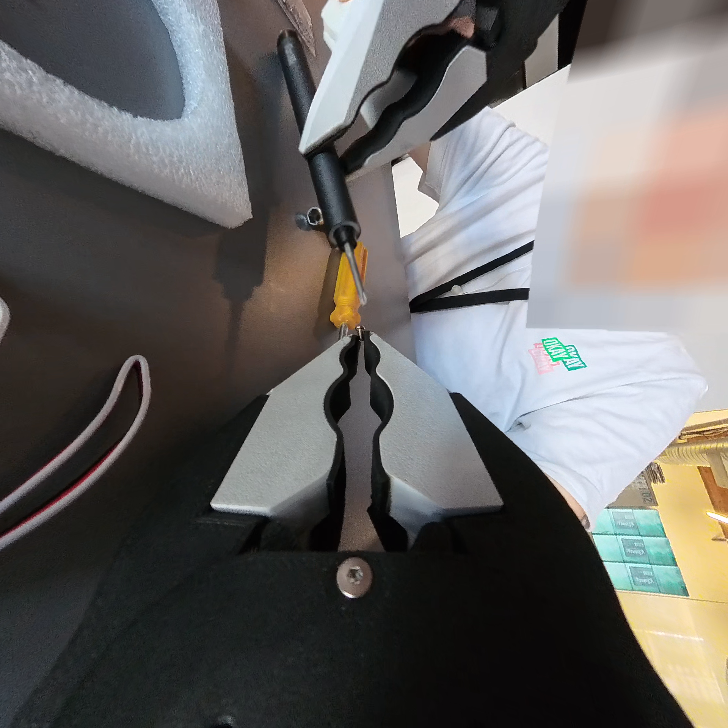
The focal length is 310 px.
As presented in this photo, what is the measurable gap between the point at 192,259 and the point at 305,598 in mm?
109

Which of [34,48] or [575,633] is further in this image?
[34,48]

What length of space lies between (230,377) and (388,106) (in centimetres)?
16.2

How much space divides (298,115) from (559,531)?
0.695ft

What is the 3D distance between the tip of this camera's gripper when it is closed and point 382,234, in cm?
18.5

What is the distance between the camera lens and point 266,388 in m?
0.124

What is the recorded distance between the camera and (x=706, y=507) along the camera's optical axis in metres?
3.787

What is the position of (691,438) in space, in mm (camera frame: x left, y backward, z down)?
(-3286, -3062, 751)

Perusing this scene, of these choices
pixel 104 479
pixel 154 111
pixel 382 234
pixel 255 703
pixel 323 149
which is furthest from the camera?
pixel 382 234

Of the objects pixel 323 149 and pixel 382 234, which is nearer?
pixel 323 149

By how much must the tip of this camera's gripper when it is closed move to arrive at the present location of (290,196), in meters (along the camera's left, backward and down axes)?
(0.041, -0.019, -0.080)

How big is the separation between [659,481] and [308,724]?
4950 millimetres

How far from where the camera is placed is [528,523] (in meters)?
0.061

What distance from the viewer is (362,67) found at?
0.431 ft

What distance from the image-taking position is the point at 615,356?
326mm

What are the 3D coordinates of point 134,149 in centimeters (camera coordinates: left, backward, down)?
(6.4, -8.5, -5.9)

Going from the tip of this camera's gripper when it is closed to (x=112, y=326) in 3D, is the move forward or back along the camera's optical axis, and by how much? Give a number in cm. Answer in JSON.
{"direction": "back", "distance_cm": 7.0}

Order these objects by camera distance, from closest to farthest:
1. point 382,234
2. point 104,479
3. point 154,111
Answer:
point 104,479, point 154,111, point 382,234

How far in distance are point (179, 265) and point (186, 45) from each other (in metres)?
0.091

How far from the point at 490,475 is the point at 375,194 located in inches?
12.05

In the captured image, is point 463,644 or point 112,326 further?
point 112,326

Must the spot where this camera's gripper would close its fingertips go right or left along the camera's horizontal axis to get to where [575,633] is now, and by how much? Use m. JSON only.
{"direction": "right", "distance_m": 0.031}

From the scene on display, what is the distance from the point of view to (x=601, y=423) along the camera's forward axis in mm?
306

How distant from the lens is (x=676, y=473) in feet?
12.951

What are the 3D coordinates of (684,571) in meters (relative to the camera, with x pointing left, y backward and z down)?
(-3.805, -3.625, 2.459)

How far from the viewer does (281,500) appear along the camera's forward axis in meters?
0.066

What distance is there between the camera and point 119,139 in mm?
82
